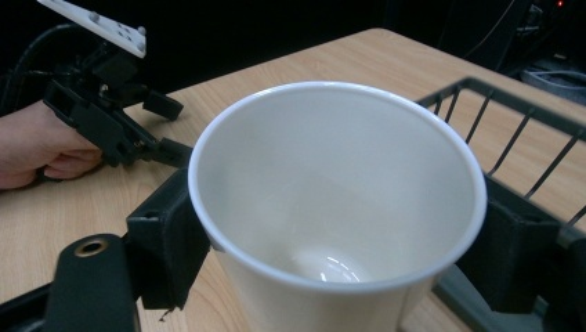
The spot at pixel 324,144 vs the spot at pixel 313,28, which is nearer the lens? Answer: the spot at pixel 324,144
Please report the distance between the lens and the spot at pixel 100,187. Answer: about 29.4 centimetres
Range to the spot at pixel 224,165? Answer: about 9.0 centimetres
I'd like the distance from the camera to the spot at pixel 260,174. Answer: about 10.8 centimetres
